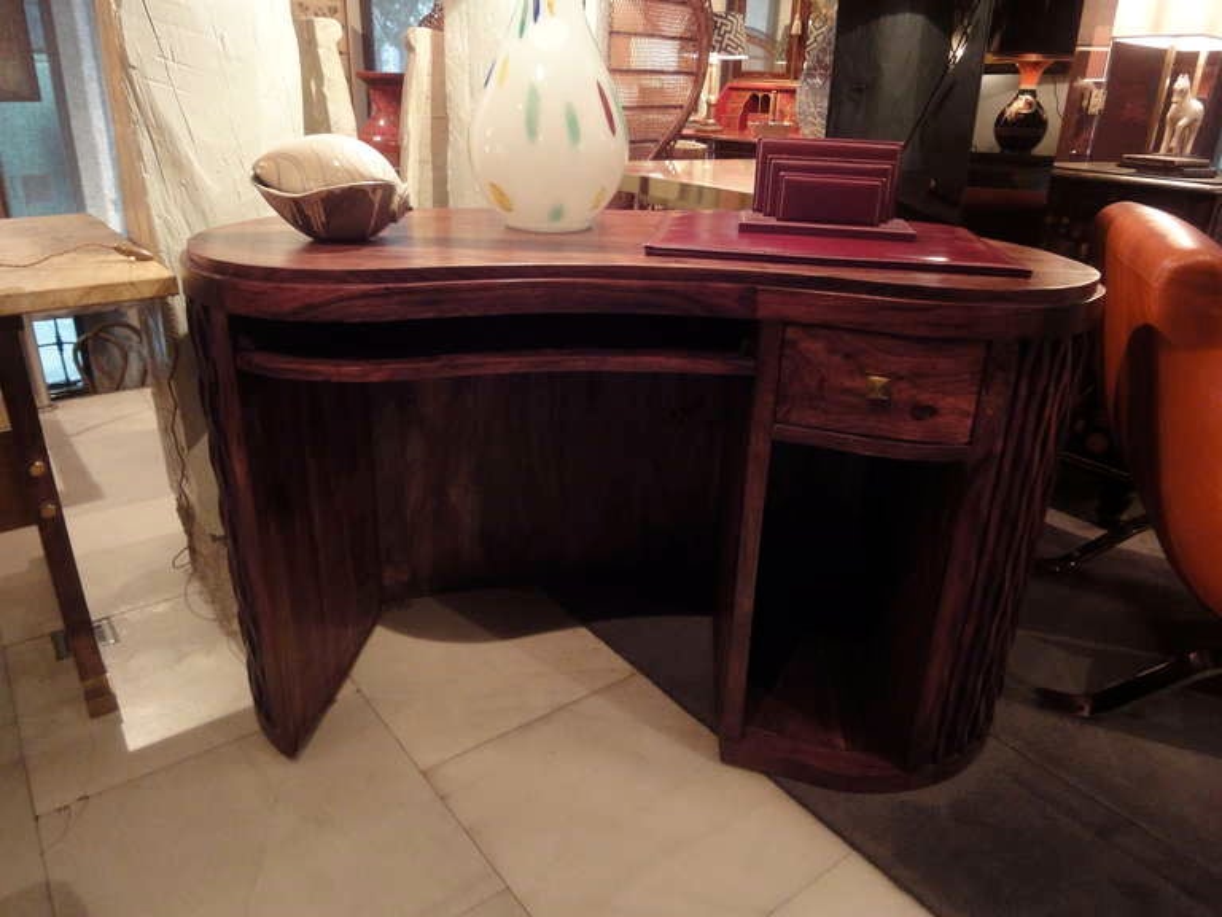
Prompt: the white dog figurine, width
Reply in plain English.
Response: The physical width of the white dog figurine comes out to 10 cm.

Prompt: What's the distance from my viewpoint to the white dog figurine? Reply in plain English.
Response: From the lens, the white dog figurine is about 330 cm away.

